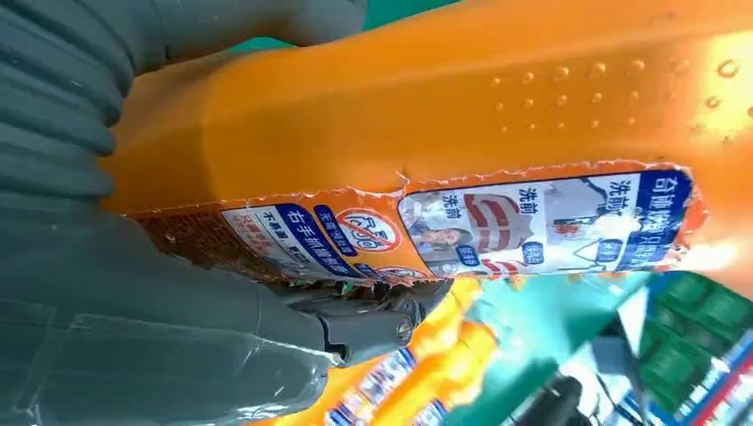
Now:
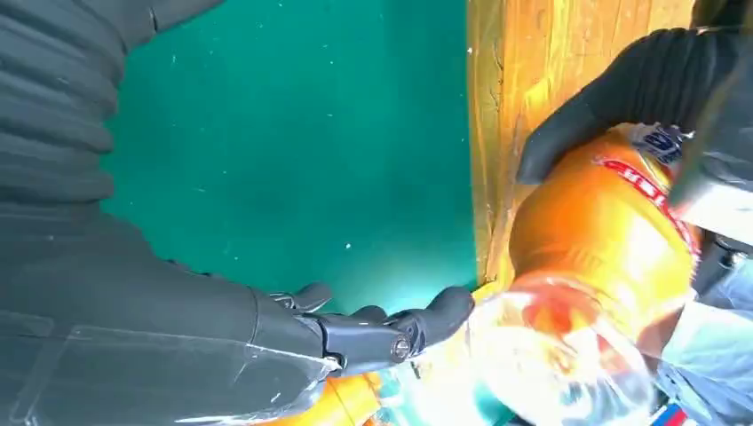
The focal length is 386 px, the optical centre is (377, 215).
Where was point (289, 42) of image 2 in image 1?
out of view
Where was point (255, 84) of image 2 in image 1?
out of view
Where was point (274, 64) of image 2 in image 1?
out of view
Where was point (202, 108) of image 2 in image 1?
out of view
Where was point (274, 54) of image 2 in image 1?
out of view
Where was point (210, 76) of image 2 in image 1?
out of view
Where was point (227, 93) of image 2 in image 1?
out of view
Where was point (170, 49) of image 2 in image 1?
out of view
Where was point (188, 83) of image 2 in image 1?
out of view
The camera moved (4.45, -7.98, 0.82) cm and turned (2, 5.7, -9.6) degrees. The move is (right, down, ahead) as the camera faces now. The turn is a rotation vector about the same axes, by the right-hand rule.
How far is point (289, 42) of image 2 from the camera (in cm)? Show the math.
Same point in image 1: out of view, so can't triangulate
Estimated depth ≈ 20.3 cm
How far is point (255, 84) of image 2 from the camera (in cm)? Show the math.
Same point in image 1: out of view, so can't triangulate
Estimated depth ≈ 20.4 cm
